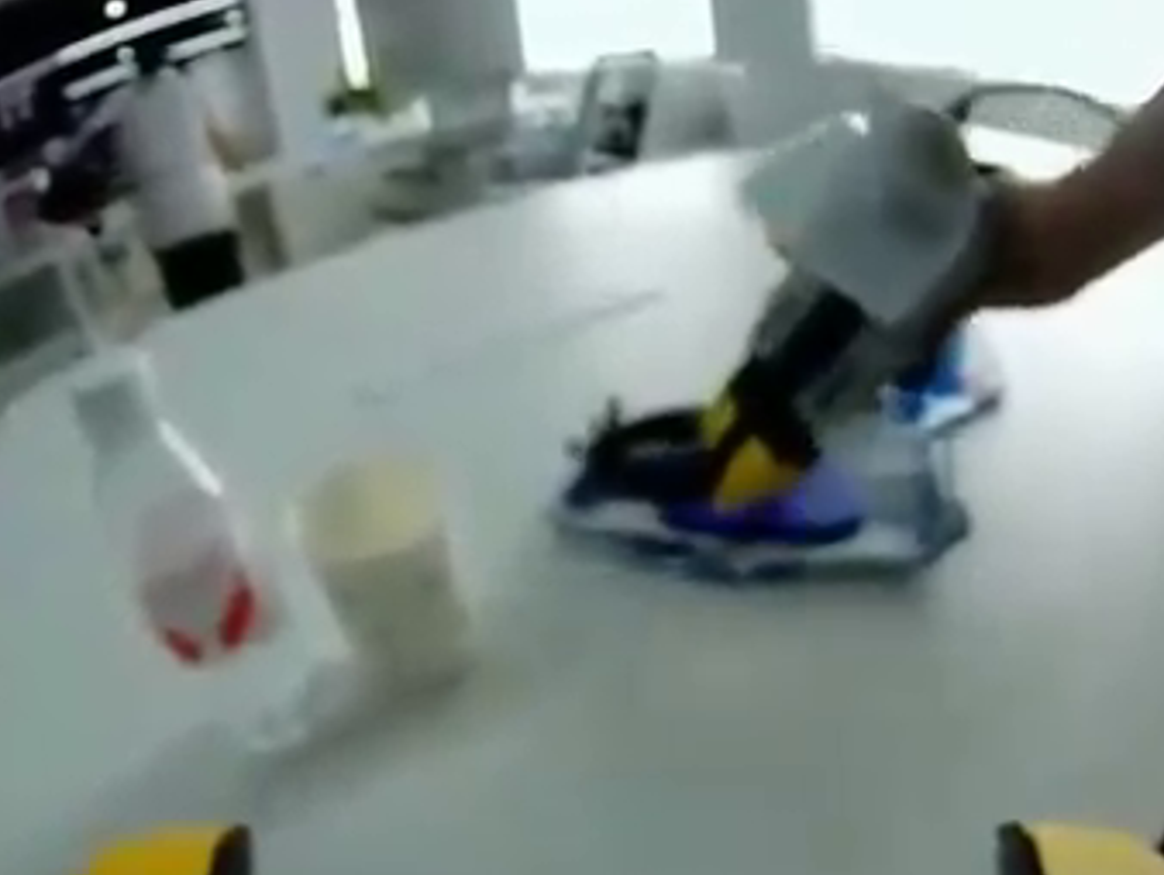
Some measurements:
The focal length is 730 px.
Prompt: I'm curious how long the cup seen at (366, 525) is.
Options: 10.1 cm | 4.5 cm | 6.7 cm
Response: 10.1 cm

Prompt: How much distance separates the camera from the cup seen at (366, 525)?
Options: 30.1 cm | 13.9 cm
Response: 30.1 cm

